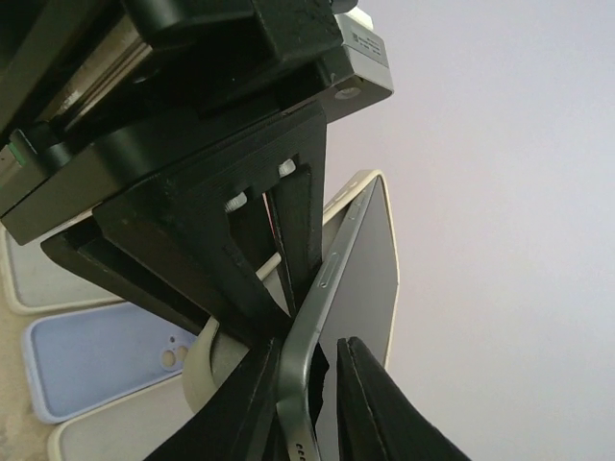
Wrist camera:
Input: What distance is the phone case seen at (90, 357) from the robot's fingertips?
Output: The phone case seen at (90, 357) sits 277 millimetres from the gripper's fingertips.
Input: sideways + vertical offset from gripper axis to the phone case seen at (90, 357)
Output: To line the gripper up with the phone case seen at (90, 357) in its own frame, it should move 177 millimetres left and 153 millimetres down.
